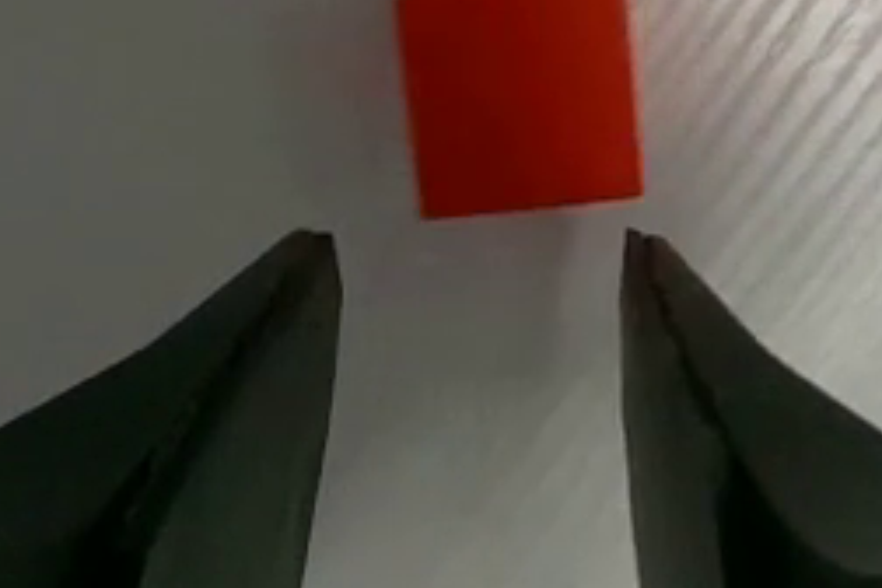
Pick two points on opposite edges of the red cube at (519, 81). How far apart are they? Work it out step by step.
Real size ≈ 2.4 cm
Edge pixels: (407, 93), (630, 71)
Size in the image = √((630 - 407)² + (93 - 71)²) = 224 px
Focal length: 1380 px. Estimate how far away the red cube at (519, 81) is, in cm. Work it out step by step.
Distance from the camera = focal length · real size / size in the image = 1380 · 2.4 / 224 = 14.8 cm
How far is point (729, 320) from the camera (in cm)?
11.8
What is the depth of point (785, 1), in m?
0.170
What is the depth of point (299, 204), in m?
0.174
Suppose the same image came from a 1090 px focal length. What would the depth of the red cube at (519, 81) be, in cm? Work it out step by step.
Distance from the camera = focal length · real size / size in the image = 1090 · 2.4 / 224 = 11.7 cm
